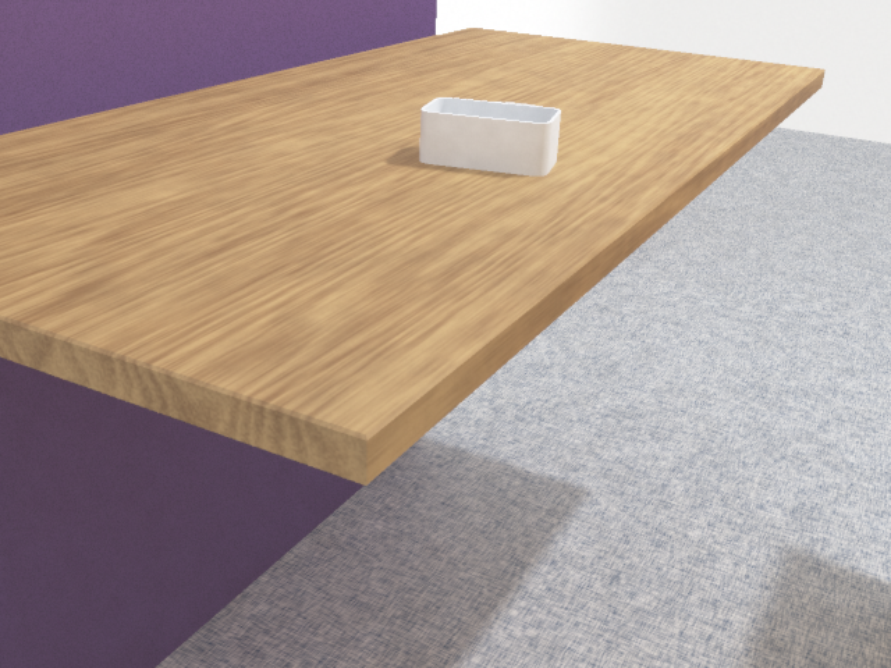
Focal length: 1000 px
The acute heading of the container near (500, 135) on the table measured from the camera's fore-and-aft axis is 75 deg.
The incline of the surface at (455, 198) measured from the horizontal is 0 deg.
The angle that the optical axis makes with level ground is 25 deg.
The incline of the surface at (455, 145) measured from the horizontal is 90 deg.
